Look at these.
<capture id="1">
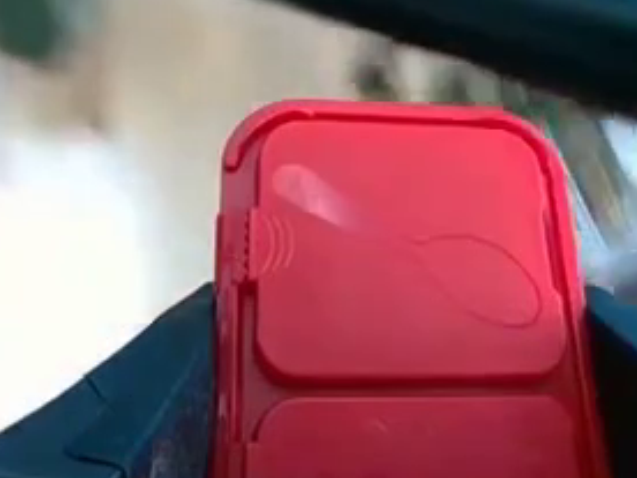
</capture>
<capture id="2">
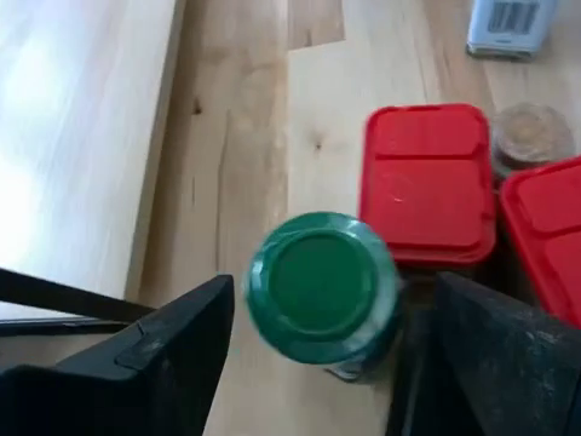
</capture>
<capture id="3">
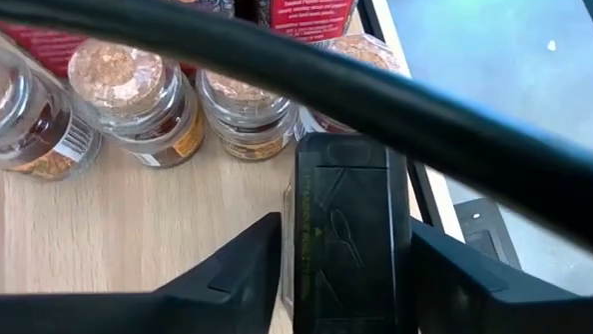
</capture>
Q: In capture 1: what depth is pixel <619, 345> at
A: approx. 85 mm
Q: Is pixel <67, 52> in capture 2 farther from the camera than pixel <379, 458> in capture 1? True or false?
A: true
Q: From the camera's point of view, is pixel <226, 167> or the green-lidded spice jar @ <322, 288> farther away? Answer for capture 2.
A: pixel <226, 167>
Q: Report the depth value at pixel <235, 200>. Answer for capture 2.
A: approx. 258 mm
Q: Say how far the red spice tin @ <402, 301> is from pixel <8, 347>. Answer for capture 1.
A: approx. 228 mm
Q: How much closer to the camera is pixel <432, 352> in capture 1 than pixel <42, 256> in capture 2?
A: 135 mm
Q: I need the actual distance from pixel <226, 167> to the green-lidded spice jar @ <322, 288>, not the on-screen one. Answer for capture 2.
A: approx. 186 mm
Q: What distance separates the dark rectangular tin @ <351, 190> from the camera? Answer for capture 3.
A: approx. 80 mm
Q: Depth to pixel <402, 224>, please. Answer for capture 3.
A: approx. 79 mm
